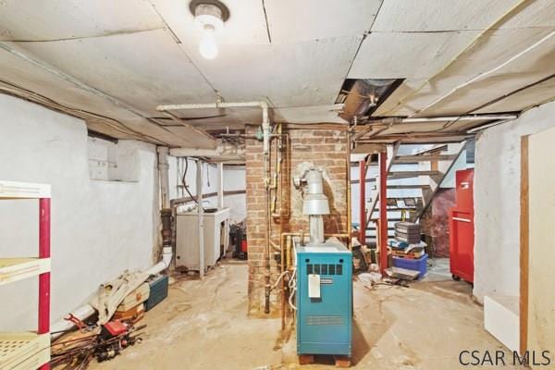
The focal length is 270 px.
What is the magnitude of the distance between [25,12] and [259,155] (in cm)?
200

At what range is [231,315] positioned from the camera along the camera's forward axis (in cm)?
276

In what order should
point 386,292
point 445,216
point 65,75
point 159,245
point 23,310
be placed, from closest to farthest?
point 65,75
point 23,310
point 386,292
point 159,245
point 445,216

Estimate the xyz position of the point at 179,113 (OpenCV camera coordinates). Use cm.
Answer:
(-91, -67, 246)

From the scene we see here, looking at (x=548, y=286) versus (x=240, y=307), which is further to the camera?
(x=240, y=307)

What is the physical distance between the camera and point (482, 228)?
3043mm

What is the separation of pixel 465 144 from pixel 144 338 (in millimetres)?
4439

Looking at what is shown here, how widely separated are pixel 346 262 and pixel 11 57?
2.35 m

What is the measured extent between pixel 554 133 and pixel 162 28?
2360 mm

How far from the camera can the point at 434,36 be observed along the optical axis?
127cm

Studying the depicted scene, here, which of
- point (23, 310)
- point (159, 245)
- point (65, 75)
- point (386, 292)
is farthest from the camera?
point (159, 245)

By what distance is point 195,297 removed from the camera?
129 inches

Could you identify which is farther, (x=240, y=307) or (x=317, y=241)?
(x=240, y=307)

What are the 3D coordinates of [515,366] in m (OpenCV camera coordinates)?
(1.76, 1.34, 1.96)

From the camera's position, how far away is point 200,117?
8.57ft

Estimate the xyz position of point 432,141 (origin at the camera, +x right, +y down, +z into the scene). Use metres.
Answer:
(2.18, -0.60, 3.72)

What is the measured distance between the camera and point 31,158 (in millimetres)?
2031

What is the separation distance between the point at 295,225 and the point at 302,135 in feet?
3.14

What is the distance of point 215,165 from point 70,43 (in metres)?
5.14

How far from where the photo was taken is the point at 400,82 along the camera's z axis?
1842 millimetres

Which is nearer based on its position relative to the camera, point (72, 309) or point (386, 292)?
point (72, 309)

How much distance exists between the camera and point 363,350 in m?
2.17

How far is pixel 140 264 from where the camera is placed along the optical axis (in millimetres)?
3475
